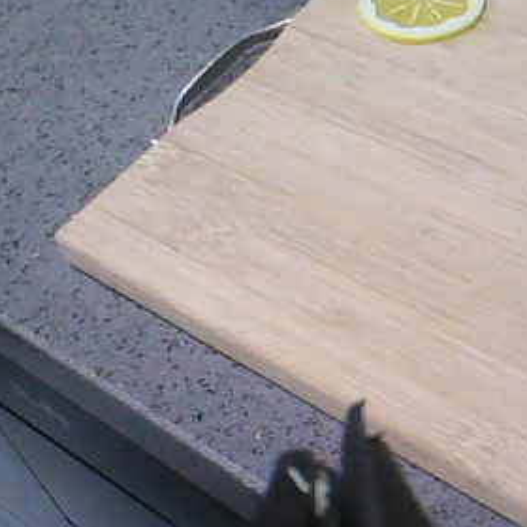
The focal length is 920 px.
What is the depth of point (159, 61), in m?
0.455
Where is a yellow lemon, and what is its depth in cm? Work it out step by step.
Location: (424, 2)
Edges: (360, 3), (482, 3)
Size in the image = 482 − 360 = 122 px
Actual size ≈ 5.7 cm
Distance = focal length × actual size ÷ size in the image = 920 × 5.7 ÷ 122 = 43.0 cm
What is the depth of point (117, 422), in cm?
35.2
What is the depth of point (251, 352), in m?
0.329
